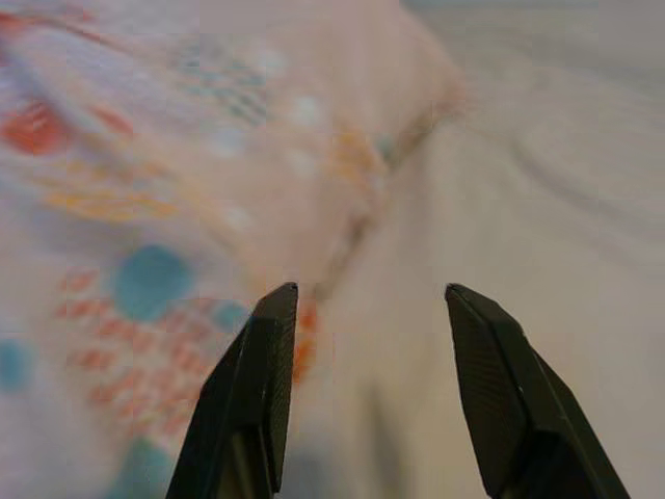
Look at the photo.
### whether the spot at (x=534, y=153) is farther from the viewer than the spot at (x=236, y=119)
Return a boolean.
True

### what is distance of the spot at (x=347, y=243) to the camera
In mm, please.
About 272 mm

### What's the range from the camera to the spot at (x=474, y=230) in mm?
About 289 mm

### How far is the spot at (x=347, y=243) from the spot at (x=236, y=119) in mm?
About 103 mm

### Check which of the spot at (x=370, y=50) and the spot at (x=528, y=101) is farther from the camera.
The spot at (x=528, y=101)

### If I'm looking through this camera, how far away is the spot at (x=267, y=399) in mm?
About 73 mm

### How far is the spot at (x=474, y=230) located from the spot at (x=267, y=399) in mm?
About 245 mm

